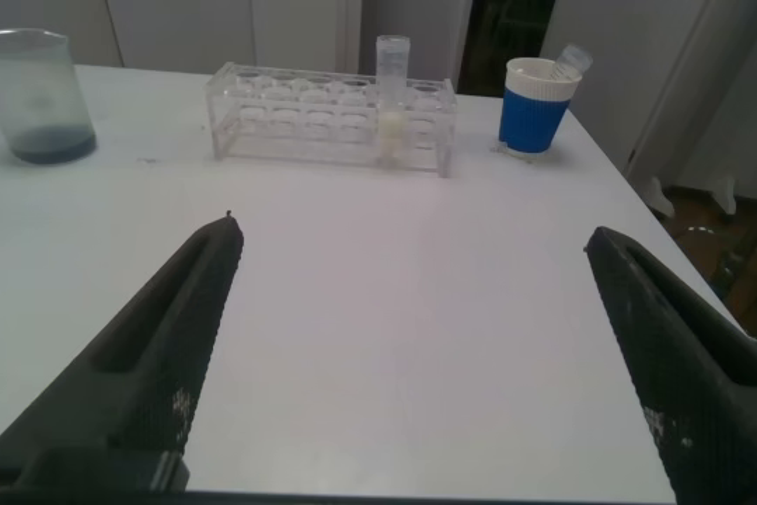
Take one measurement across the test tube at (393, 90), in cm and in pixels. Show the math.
Real size ~ 11.8 cm
Opposite edges: (392, 162), (394, 35)
Size in the image = sqrt((394 - 392)**2 + (162 - 35)**2) = 127 px
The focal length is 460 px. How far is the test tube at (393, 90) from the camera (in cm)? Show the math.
Depth = focal length * real size / size in the image = 460 * 11.8 / 127 = 42.7 cm
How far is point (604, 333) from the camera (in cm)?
31.0
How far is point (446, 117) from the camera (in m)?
0.443
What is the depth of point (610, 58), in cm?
139.1
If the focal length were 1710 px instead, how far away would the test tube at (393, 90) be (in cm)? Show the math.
Depth = focal length * real size / size in the image = 1710 * 11.8 / 127 = 158.9 cm
